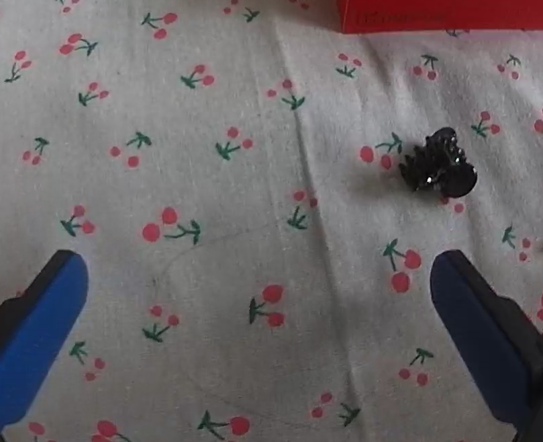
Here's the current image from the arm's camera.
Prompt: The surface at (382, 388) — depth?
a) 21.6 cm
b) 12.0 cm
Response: b)

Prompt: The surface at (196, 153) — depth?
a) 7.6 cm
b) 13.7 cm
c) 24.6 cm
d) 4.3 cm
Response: b)

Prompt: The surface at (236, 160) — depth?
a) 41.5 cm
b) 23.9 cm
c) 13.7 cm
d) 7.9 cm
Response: c)

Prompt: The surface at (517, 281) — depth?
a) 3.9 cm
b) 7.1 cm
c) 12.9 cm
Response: c)

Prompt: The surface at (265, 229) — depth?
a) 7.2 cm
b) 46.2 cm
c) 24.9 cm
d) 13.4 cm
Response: d)

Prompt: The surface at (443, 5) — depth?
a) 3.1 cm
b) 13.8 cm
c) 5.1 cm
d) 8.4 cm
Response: b)

